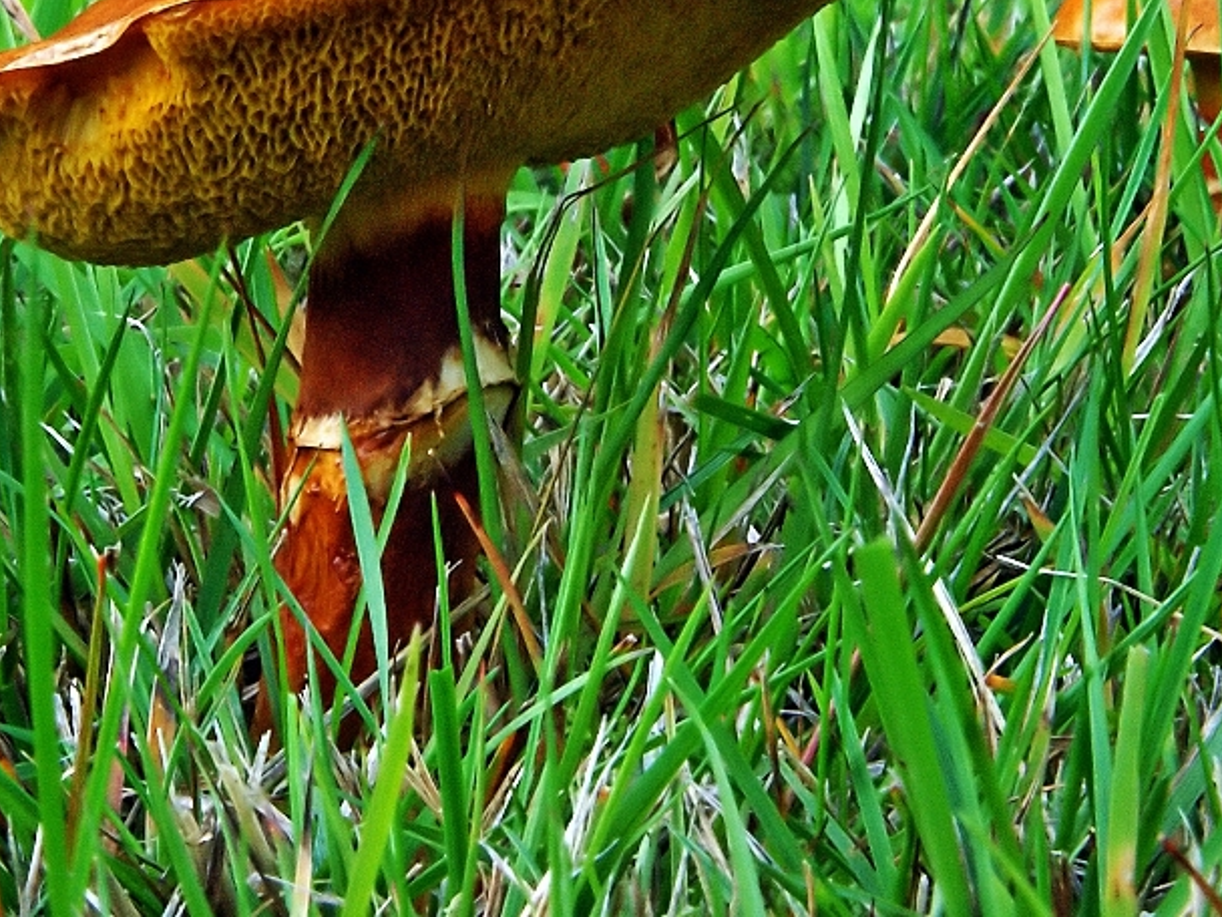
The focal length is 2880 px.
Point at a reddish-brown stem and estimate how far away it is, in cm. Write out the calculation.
Pixel: (386, 415)
Edge pixels: (326, 688), (423, 218)
Size in the image = sqrt((423 - 326)^2 + (688 - 218)^2) = 480 px
True size ≈ 5.2 cm
Depth = focal length * true size / size in the image = 2880 * 5.2 / 480 = 31.2 cm
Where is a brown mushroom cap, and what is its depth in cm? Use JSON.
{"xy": [386, 39], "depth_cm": 27.0}
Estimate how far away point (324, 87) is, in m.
0.27
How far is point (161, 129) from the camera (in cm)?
27.5
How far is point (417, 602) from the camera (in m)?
0.31
